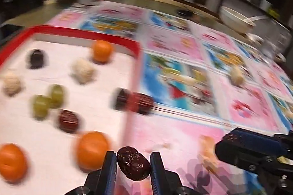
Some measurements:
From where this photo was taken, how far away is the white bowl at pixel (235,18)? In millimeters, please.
631 mm
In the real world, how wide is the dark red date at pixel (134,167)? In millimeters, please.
17 mm
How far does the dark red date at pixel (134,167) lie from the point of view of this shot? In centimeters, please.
10.7 cm
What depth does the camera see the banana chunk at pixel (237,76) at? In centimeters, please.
30.7 cm
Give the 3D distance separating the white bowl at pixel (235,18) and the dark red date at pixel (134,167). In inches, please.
32.1 in
